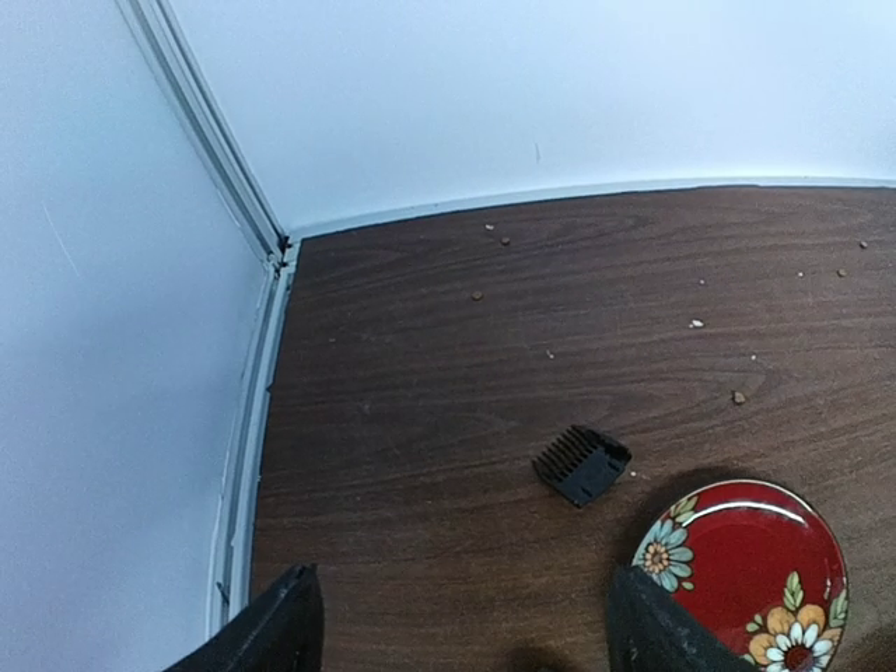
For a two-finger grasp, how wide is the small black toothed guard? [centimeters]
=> Looks like 5.1 centimeters.
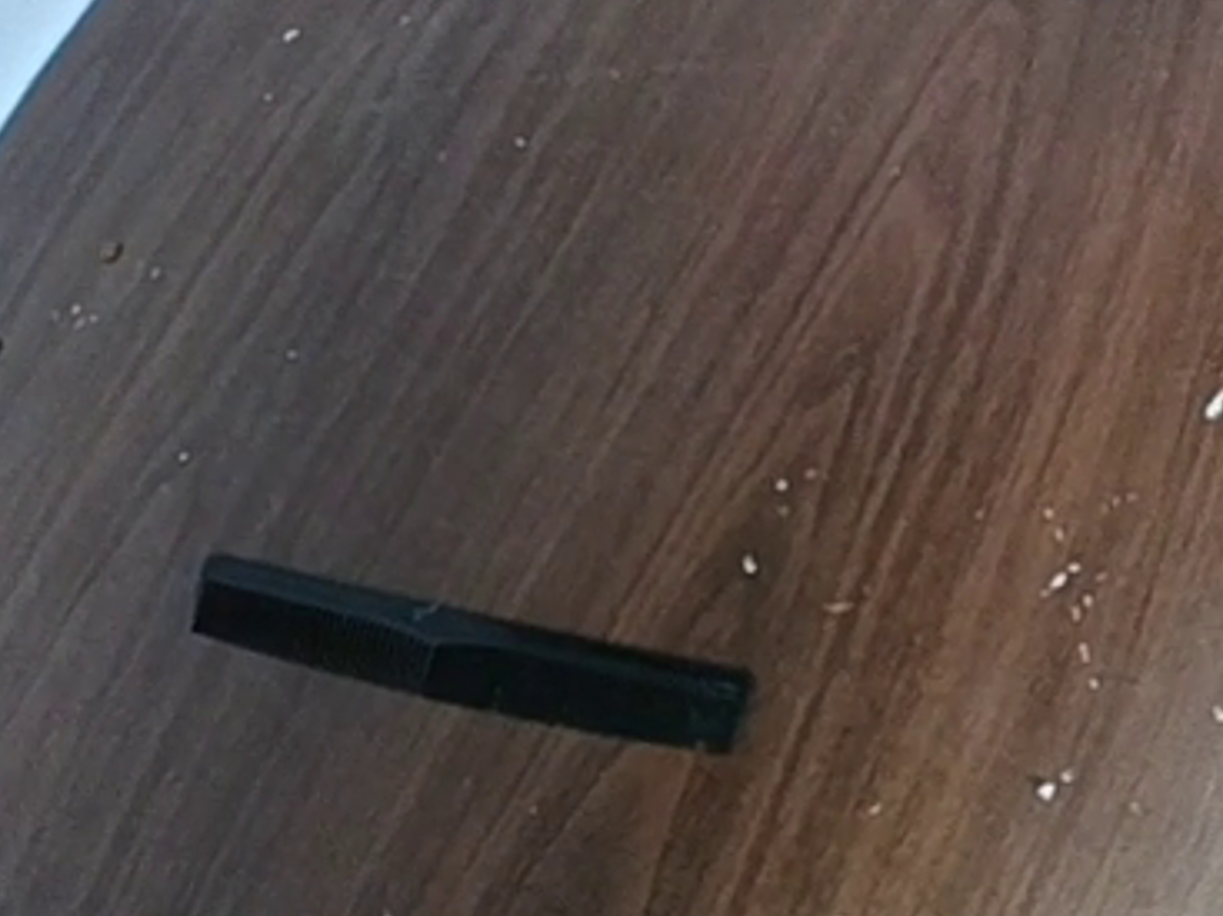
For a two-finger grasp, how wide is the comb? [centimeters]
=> Looks like 2.4 centimeters.
